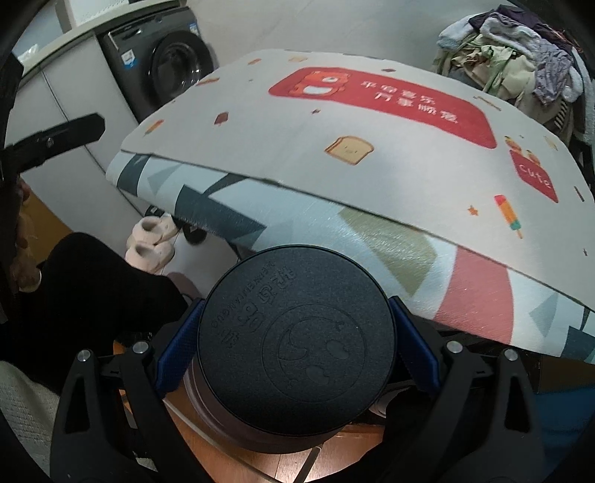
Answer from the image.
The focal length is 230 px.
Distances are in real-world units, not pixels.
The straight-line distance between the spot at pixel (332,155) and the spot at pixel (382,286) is 13.7 centimetres.
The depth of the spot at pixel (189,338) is 8.8 centimetres.
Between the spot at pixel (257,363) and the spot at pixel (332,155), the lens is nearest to the spot at pixel (257,363).
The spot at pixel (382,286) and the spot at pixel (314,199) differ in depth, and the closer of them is the spot at pixel (382,286).
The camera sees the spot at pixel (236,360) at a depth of 8.6 centimetres.
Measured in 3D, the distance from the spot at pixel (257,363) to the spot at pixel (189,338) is 3.3 centimetres.
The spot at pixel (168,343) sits 7.3 centimetres from the camera.
